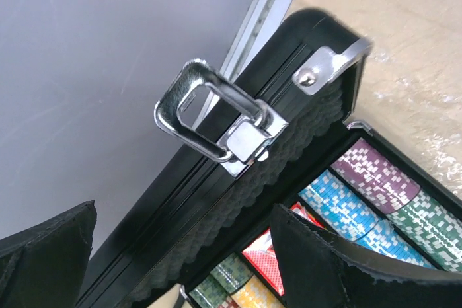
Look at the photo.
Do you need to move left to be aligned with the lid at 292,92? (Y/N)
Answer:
N
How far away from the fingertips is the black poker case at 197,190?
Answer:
1.3 inches
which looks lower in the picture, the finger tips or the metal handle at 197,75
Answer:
the finger tips
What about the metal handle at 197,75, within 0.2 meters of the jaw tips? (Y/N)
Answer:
Y
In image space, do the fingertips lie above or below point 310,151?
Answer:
below
